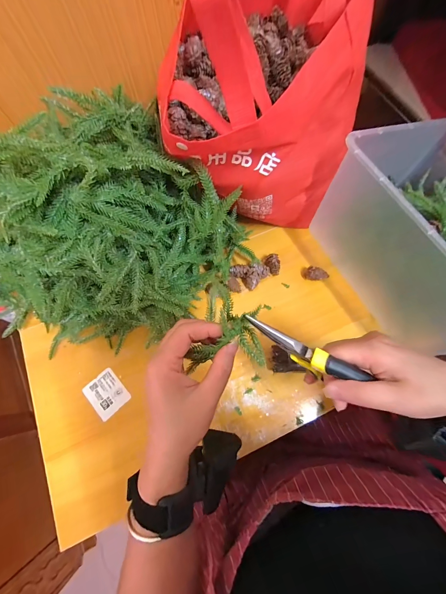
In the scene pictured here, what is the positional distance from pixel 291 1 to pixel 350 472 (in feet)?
2.15

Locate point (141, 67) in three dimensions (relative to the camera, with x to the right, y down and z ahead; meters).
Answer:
(-0.137, -0.386, 0.432)

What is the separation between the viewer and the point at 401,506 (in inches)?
7.71

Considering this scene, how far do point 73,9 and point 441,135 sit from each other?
582 mm

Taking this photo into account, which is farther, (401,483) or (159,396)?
(401,483)

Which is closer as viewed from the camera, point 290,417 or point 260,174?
point 260,174

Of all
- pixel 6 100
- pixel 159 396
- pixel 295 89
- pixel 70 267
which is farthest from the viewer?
pixel 6 100

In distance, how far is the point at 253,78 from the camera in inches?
8.66

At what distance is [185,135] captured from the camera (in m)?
0.33

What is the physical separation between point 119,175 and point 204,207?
0.319 ft

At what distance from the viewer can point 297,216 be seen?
414 mm

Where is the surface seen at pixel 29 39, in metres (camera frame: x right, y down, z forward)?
(-0.273, -0.363, 0.363)

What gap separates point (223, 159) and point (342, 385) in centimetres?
26.5

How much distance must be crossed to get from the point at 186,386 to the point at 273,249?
12.66 inches

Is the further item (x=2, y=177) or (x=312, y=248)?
(x=312, y=248)

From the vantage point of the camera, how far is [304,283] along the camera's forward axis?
1.402 feet

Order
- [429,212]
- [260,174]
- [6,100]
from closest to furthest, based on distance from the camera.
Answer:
[260,174]
[429,212]
[6,100]

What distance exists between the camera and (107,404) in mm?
370

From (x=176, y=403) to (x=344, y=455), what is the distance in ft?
1.04

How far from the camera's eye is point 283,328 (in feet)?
1.34

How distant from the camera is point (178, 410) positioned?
0.648 ft

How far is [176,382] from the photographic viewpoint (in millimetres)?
201

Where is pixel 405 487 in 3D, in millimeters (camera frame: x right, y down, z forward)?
(151, 158, 214)
